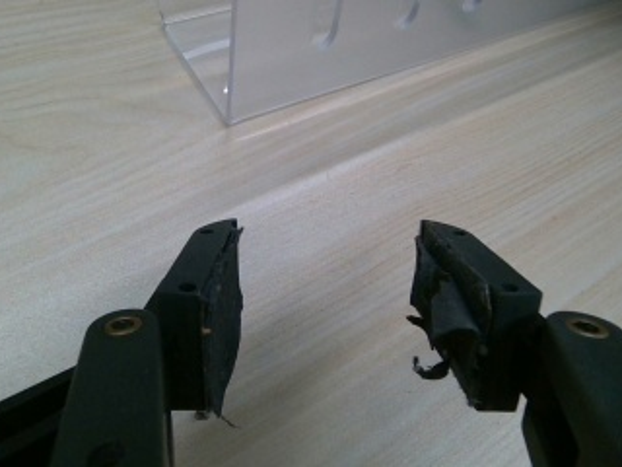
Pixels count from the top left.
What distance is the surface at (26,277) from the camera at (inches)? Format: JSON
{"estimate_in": 4.9}
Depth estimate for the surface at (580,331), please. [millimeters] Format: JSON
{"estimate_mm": 69}
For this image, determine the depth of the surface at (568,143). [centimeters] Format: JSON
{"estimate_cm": 20.6}
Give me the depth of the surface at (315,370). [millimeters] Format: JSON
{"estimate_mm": 129}
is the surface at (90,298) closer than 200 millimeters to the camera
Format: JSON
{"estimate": true}
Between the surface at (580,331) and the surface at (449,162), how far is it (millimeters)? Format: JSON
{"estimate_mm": 125}
